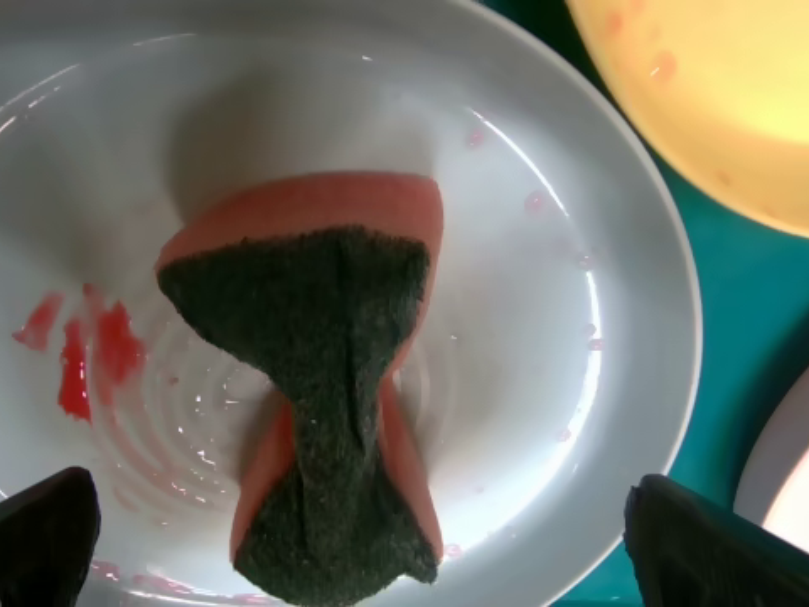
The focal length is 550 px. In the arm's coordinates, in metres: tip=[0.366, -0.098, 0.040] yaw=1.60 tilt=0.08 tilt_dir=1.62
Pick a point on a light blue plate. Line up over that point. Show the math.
Light blue plate: pixel (531, 339)
Where the gripper would land: (354, 452)
Offset right in the picture ≈ 0.046 m
Offset up in the picture ≈ 0.006 m
Picture right, in the arm's axes = (cos(yaw), sin(yaw)) = (cos(1.60), sin(1.60)) = (-0.029, 1.000)
Picture up, in the arm's axes = (-sin(yaw), cos(yaw)) = (-1.000, -0.029)
Move = offset right × picture right + offset up × picture up = 0.046 × (-0.029, 1.000) + 0.006 × (-1.000, -0.029) = (-0.007, 0.046) m
New position = tip + move = (0.366, -0.098) + (-0.007, 0.046) = (0.359, -0.052) m
Distance to move = √((-0.007)² + 0.046²) = 0.047 m
Lined up before the move (within 0.02 m)? 0.047 ≥ 0.02, so no
